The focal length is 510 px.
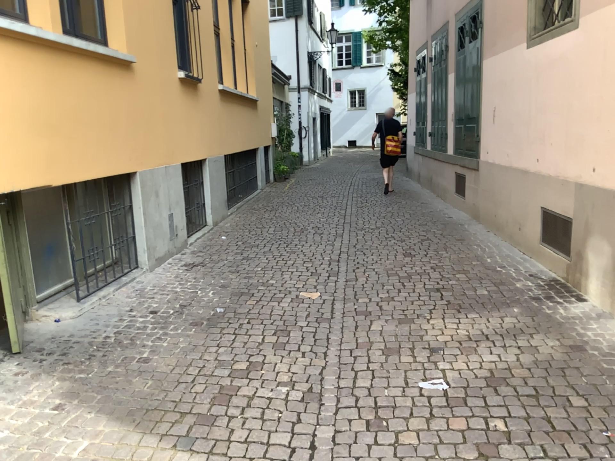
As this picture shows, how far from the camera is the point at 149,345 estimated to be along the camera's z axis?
3.48m

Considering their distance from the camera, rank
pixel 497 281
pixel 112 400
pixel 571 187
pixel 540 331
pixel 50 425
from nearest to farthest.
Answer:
pixel 50 425 < pixel 112 400 < pixel 540 331 < pixel 571 187 < pixel 497 281

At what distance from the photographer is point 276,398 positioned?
2.82 m

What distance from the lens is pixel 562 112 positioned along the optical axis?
14.4 ft

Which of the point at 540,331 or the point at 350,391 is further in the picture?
the point at 540,331

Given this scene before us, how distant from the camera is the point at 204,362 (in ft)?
10.6

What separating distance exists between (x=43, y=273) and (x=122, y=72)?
1.94m

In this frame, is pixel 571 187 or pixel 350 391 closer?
pixel 350 391

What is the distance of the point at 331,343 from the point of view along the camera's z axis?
3506 millimetres

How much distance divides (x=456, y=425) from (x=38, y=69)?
3.46m

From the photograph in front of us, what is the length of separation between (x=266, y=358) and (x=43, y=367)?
4.54 feet

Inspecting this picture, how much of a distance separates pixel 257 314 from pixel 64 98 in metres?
2.20

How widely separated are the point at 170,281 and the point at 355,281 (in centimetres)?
177

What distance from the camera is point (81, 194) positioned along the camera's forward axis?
4.21 m

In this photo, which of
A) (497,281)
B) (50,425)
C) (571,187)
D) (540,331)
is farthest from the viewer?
(497,281)

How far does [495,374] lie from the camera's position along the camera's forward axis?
2941 mm

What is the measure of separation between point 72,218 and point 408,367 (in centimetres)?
284

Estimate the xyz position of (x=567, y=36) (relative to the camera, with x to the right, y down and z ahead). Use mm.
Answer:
(2221, -1635, 4273)

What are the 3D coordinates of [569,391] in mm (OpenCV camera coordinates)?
(1429, 860, 2725)

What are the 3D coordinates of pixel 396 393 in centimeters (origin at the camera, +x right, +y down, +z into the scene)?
(52, 90, 282)

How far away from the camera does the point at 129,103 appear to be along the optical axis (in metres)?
4.79

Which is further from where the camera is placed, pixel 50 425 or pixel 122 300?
pixel 122 300

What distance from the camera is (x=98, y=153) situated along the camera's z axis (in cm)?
427
